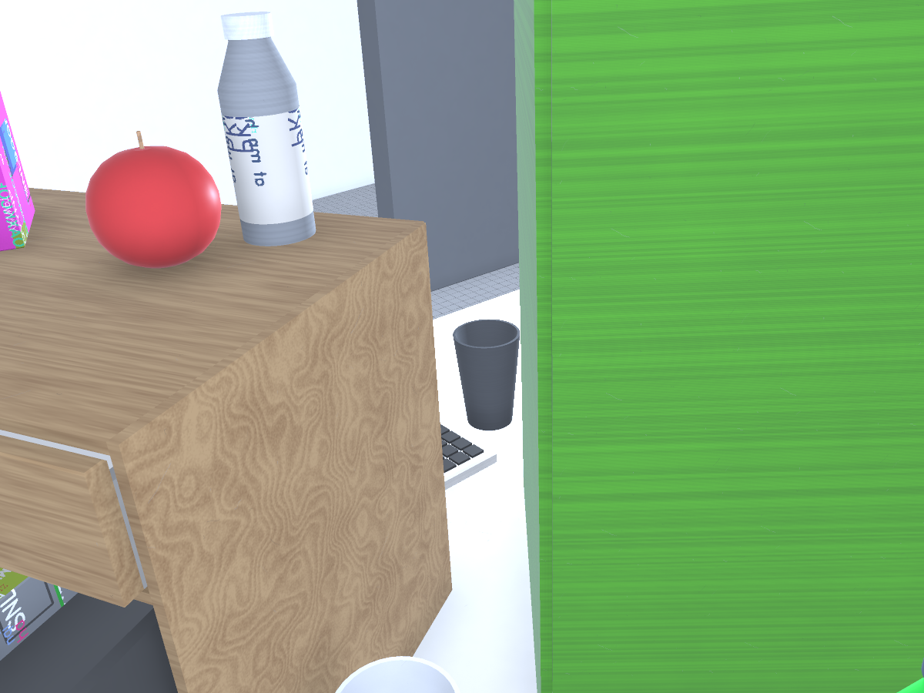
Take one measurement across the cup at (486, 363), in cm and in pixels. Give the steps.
Physical size ≈ 12.6 cm
Endpoints: (486, 319), (486, 430)
Size in pixels = 430 - 319 = 111 px
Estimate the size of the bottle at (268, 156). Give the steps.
Physical size ≈ 14.1 cm
Endpoints: (244, 12), (283, 244)
Size in pixels = sqrt((283 - 244)^2 + (244 - 12)^2) = 235 px
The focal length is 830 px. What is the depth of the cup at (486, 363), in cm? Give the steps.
Distance from the camera = focal length * physical size / size in pixels = 830 * 12.6 / 111 = 94.2 cm
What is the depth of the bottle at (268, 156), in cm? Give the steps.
Distance from the camera = focal length * physical size / size in pixels = 830 * 14.1 / 235 = 49.8 cm
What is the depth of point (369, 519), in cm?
54.9
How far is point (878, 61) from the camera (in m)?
0.354
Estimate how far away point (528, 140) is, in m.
0.450
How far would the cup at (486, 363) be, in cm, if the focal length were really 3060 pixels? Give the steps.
Distance from the camera = focal length * physical size / size in pixels = 3060 * 12.6 / 111 = 347.4 cm
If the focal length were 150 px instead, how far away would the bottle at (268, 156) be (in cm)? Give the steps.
Distance from the camera = focal length * physical size / size in pixels = 150 * 14.1 / 235 = 9.0 cm
